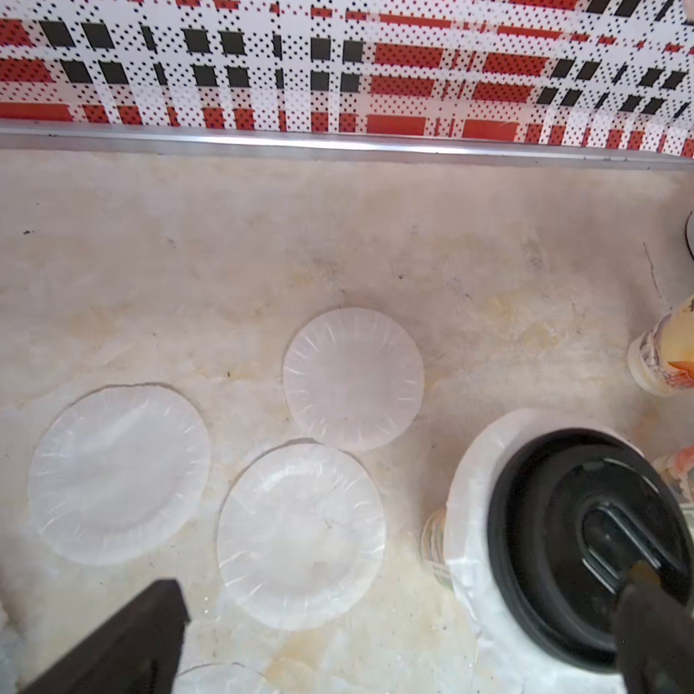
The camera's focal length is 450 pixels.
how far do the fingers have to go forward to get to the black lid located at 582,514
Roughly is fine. 3 in
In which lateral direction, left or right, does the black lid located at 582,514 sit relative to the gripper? right
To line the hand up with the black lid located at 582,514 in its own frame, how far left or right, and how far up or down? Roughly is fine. 3 in to the right; 2 in down
